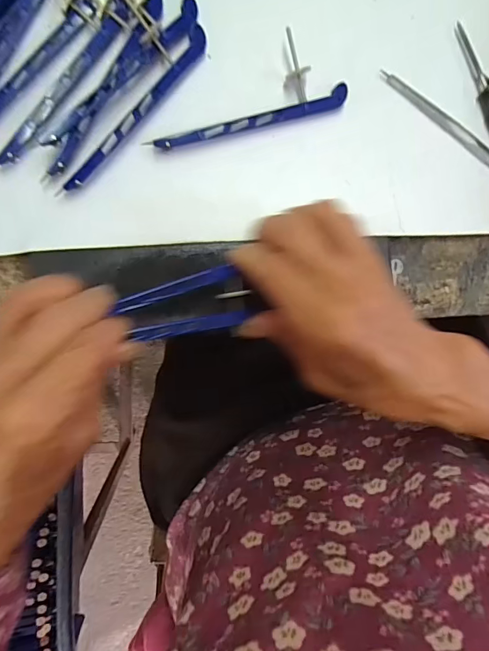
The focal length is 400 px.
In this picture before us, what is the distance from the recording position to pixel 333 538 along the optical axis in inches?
8.38

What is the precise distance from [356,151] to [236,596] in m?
0.26

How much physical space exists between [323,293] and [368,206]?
0.11 metres

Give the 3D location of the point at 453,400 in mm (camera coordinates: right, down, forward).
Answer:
(100, 36, 192)

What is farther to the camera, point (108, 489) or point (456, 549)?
point (108, 489)

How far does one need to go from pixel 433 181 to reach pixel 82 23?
0.23 m

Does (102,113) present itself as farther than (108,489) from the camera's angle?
No

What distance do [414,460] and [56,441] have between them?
7.70 inches

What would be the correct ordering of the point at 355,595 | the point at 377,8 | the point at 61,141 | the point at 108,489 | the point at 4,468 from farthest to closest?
the point at 108,489 → the point at 377,8 → the point at 61,141 → the point at 355,595 → the point at 4,468

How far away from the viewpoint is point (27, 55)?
0.23m

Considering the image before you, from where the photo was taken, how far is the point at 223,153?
0.24m

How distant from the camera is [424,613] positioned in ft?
0.56

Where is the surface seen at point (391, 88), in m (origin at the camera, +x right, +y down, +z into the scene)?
(0.092, -0.149, 0.252)

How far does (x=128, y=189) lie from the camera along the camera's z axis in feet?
0.77

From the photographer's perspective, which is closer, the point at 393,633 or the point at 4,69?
the point at 393,633

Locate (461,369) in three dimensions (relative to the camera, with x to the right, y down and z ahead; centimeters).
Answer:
(10.8, 2.2, 20.0)

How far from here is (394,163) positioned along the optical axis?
0.25 metres

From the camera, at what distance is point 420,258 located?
0.871 ft

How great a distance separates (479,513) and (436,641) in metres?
0.06

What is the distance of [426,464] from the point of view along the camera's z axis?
0.749ft

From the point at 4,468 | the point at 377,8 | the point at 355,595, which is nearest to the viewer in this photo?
the point at 4,468

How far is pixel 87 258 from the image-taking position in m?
0.23

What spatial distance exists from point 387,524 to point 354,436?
6.8cm
